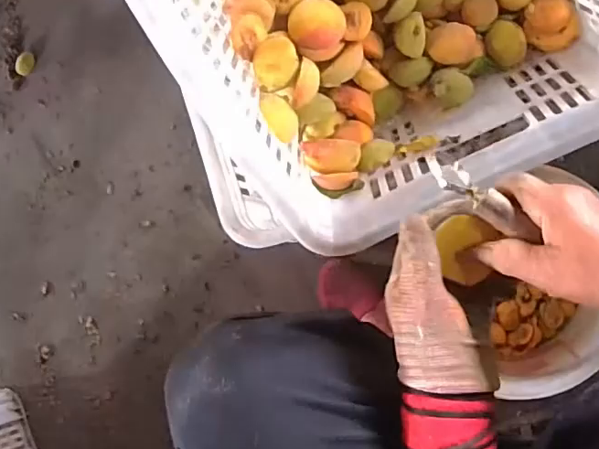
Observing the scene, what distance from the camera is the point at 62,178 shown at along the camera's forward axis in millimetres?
980

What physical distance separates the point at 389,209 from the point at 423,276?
0.481 feet

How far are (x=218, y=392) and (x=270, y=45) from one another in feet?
0.994

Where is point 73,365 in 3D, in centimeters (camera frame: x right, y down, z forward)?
(-42.5, 25.2, 95.3)

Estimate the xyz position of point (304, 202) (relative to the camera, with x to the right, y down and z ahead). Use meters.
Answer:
(0.005, -0.019, 0.494)

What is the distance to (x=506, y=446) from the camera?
0.389 metres

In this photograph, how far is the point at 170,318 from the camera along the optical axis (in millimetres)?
910

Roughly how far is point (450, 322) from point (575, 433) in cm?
13.8

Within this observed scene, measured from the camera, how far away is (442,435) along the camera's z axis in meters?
0.341

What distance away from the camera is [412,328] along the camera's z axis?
350mm

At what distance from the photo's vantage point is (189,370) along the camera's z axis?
368mm

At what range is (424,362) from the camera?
1.137ft

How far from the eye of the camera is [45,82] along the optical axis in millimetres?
1019

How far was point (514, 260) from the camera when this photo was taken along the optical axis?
0.335 meters

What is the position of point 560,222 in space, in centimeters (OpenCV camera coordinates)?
(15.8, -0.1, 31.5)
